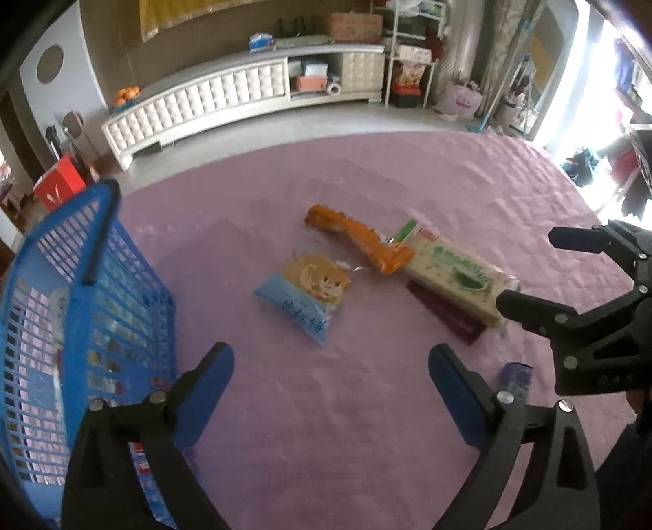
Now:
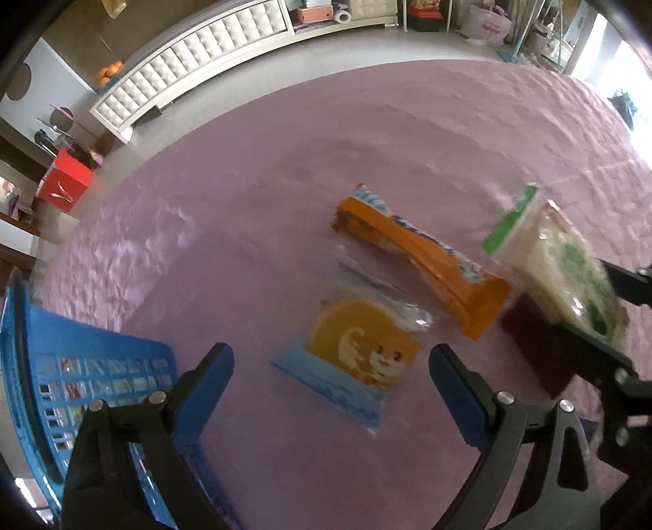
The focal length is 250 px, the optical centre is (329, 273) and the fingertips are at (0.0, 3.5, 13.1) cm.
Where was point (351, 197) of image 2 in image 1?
[318, 204]
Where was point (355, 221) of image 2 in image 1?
[318, 216]
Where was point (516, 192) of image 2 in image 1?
[429, 212]
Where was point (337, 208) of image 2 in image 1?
[309, 210]
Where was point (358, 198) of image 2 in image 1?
[322, 205]
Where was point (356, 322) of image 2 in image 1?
[311, 263]
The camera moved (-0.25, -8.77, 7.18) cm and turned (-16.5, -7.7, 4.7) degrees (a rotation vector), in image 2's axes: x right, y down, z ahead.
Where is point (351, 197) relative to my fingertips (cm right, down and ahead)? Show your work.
Match in image 1: (318, 204)
Lens distortion: small
With the camera's turn undone = (318, 204) rotated by (16.5, 7.7, -4.7) degrees = (343, 117)
Disparity in y = 117 - 197 = -80 px
Pixels from centre = 117 - 273 = -156 px
Depth = (focal length * move down - pixels from centre * move ahead) / disparity = (250 * (-8.77) - (-156) * 7.18) / (-80) = (-2192.5 - (-1120.08)) / (-80) = -1072.42 / (-80) = 13.4 cm
Right of the camera = (x - centre x) * depth / focal length = (351 - 329) * 13.4 / 250 = 1.2 cm
Down from the camera = (y - centre y) * depth / focal length = (197 - 273) * 13.4 / 250 = -4.1 cm
Offset = (right, down, depth) - fingertips = (1.2, -4.1, 13.4) - (0.0, 3.5, 13.1) = (1.2, -7.6, 0.3) cm
Is that point where the fingertips would close? no
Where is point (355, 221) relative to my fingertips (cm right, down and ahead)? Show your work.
Match in image 1: (318, 216)
Lens distortion: small
With the camera's turn undone = (318, 216) rotated by (16.5, 7.7, -4.7) degrees = (344, 132)
Disparity in y = 132 - 221 = -89 px
Pixels from centre = 132 - 273 = -141 px
Depth = (focal length * move down - pixels from centre * move ahead) / disparity = (250 * (-8.77) - (-141) * 7.18) / (-89) = (-2192.5 - (-1012.38)) / (-89) = -1180.12 / (-89) = 13.3 cm
Right of the camera = (x - centre x) * depth / focal length = (355 - 329) * 13.3 / 250 = 1.4 cm
Down from the camera = (y - centre y) * depth / focal length = (221 - 273) * 13.3 / 250 = -2.8 cm
Offset = (right, down, depth) - fingertips = (1.4, -2.8, 13.3) - (0.0, 3.5, 13.1) = (1.4, -6.3, 0.2) cm
Is that point where the fingertips would close? no
